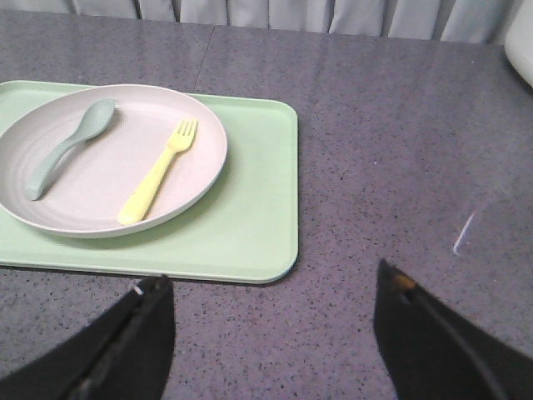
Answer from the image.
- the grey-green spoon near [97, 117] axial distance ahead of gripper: 359mm
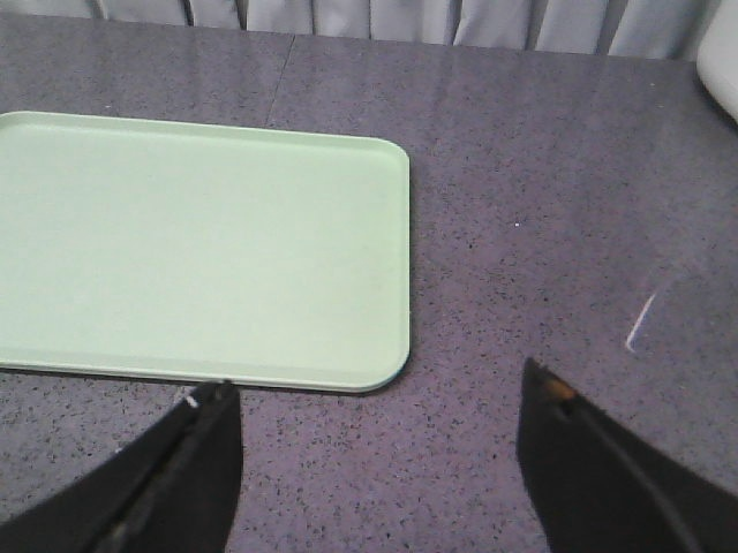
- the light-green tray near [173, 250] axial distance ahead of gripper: 287mm
